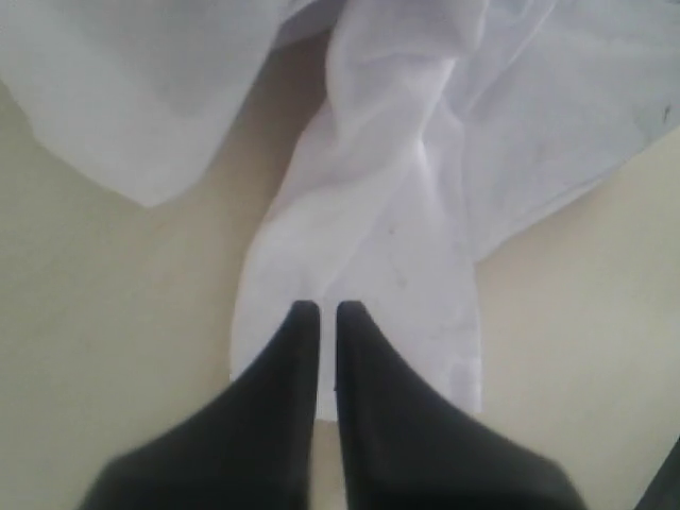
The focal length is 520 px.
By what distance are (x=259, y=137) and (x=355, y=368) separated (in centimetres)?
12.5

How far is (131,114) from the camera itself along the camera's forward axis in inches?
6.65

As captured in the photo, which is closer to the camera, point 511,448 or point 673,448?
point 511,448

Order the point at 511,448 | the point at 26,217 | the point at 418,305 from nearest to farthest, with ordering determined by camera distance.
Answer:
the point at 511,448, the point at 26,217, the point at 418,305

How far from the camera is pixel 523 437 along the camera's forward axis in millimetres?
261

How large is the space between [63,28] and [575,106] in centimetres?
22.7

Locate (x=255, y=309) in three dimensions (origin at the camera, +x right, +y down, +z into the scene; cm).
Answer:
(-3.0, 2.9, 19.1)

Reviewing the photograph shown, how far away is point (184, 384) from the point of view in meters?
0.18

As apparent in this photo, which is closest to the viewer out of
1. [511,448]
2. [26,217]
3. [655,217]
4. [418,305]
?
[511,448]

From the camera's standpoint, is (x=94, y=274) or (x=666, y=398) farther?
(x=666, y=398)

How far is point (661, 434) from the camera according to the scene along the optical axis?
0.31 meters

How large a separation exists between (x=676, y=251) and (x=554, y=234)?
0.337 feet

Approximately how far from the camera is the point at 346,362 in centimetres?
9.3

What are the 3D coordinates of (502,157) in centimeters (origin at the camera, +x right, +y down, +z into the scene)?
(7.6, -3.4, 24.4)

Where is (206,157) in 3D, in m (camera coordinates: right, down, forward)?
(-0.046, -0.026, 0.183)

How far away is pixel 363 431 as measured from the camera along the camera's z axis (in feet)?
0.22

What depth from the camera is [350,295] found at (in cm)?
20.6

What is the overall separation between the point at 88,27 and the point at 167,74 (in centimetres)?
2.6

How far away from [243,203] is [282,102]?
4.1 centimetres

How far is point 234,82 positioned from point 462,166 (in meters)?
0.11

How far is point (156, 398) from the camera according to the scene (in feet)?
0.59

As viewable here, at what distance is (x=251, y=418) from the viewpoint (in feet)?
0.23

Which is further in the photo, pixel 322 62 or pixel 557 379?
pixel 557 379
